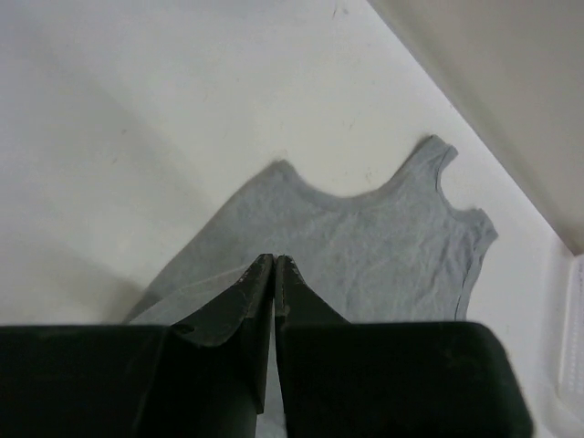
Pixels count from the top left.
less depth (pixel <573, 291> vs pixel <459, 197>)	pixel <459, 197>
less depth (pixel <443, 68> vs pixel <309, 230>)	pixel <309, 230>
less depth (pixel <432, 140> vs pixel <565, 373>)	pixel <432, 140>
